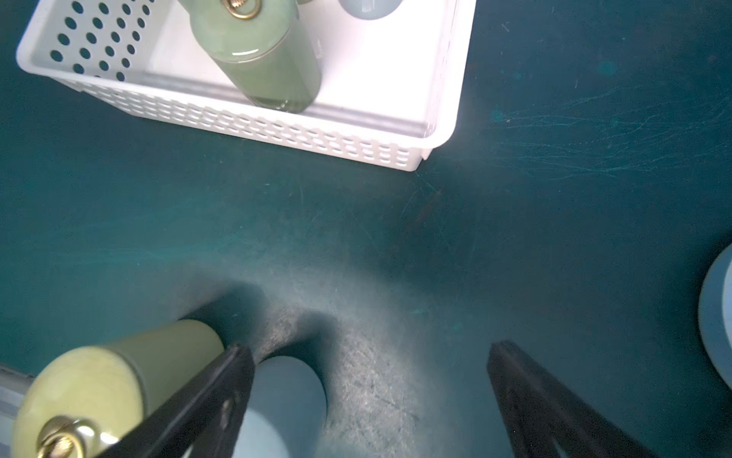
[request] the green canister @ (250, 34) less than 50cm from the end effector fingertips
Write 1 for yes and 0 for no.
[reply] 1
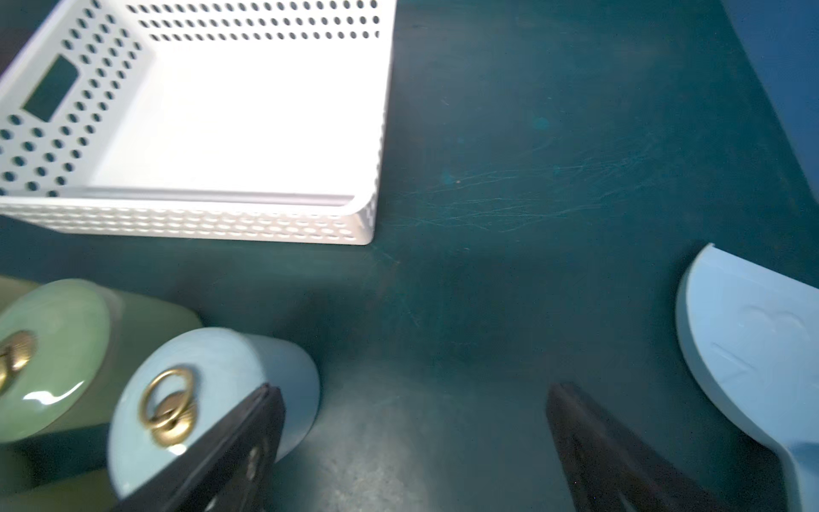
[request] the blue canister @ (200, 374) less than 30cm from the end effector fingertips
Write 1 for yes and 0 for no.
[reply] 1
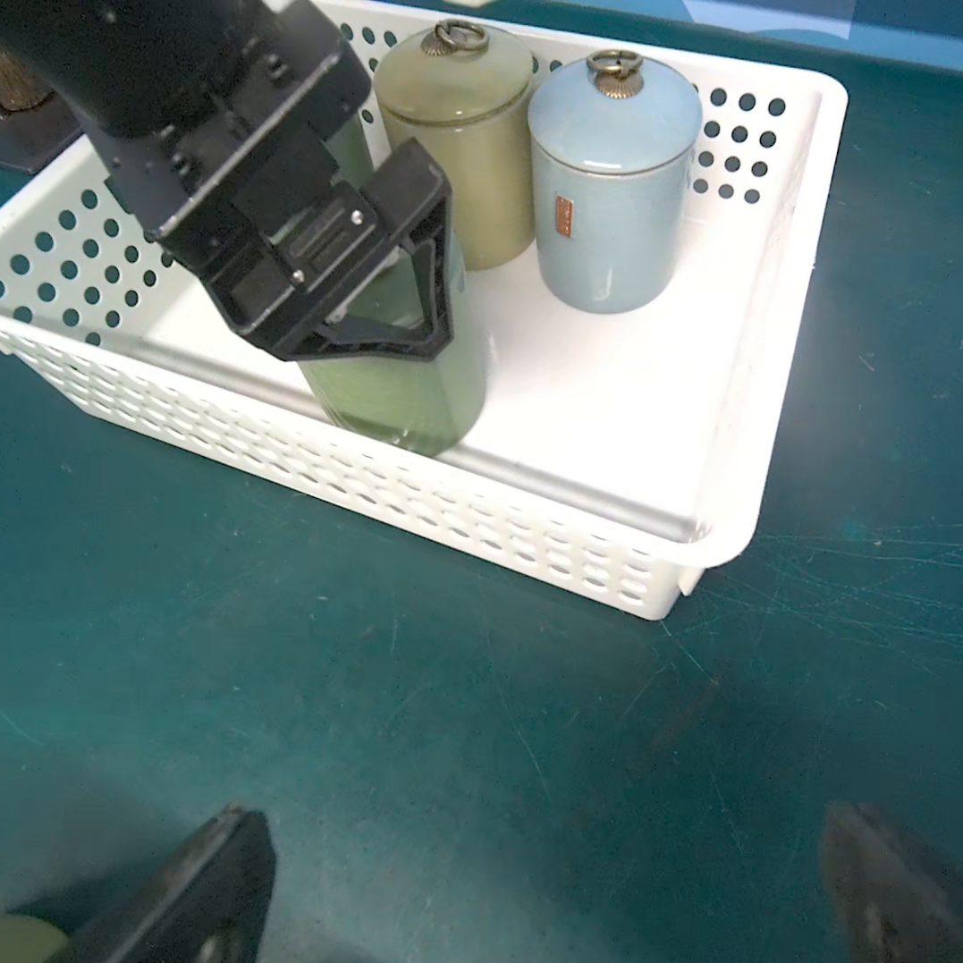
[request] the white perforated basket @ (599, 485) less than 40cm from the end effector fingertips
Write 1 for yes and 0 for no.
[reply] 1
